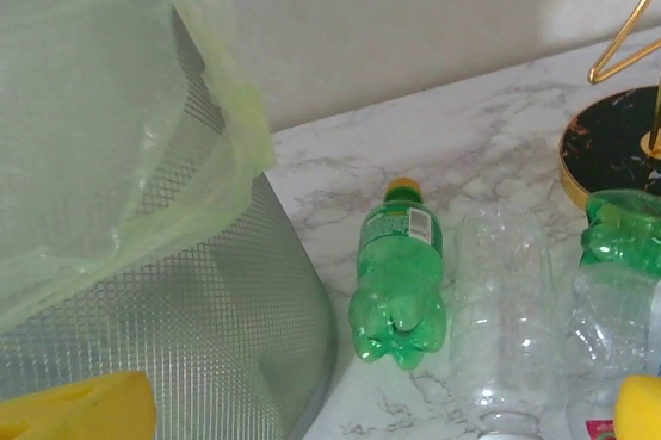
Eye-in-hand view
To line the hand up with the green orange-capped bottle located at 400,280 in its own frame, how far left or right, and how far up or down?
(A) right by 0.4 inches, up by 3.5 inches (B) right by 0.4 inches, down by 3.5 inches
B
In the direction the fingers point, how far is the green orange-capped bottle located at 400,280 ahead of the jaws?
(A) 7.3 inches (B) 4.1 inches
A
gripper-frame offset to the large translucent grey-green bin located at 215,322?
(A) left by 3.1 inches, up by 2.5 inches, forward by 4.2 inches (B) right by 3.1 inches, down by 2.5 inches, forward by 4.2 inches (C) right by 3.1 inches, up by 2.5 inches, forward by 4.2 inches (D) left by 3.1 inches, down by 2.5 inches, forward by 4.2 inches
D
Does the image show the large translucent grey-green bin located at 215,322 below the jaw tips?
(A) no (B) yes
A
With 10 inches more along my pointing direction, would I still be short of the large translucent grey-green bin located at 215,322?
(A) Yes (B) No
B
